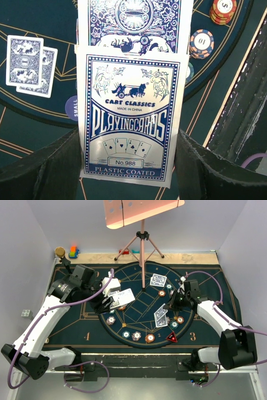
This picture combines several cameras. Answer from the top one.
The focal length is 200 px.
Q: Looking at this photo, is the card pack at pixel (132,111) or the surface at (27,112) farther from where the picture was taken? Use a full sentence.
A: Of the pair the card pack at pixel (132,111) and the surface at (27,112), the one farther out is the surface at (27,112).
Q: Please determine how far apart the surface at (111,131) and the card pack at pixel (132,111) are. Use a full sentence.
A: As the crow flies, the surface at (111,131) to the card pack at pixel (132,111) is 18 mm.
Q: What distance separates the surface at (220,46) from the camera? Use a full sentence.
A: The distance from the camera to the surface at (220,46) is 358 mm.
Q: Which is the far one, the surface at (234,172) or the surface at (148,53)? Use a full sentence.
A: Out of the surface at (234,172) and the surface at (148,53), the one further from the camera is the surface at (148,53).
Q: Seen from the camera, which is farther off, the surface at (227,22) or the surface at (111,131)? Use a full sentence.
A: Comparing the surface at (111,131) and the surface at (227,22), the more distant object is the surface at (227,22).
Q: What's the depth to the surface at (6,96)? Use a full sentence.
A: Along the camera's viewing axis, the surface at (6,96) is 370 mm out.
